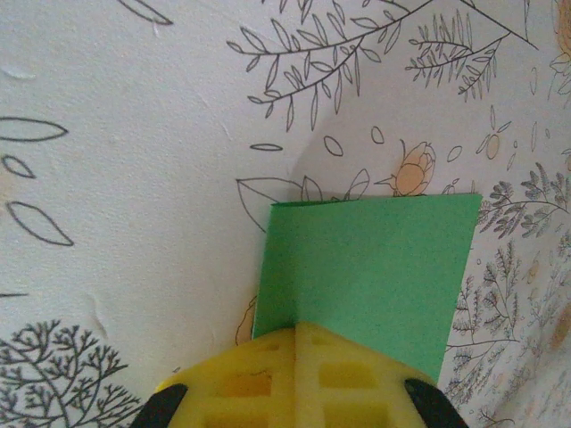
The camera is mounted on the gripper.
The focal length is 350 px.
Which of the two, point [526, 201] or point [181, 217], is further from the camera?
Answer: Point [526, 201].
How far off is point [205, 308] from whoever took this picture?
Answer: 3.0 inches.
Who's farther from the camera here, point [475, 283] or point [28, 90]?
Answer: Point [475, 283].
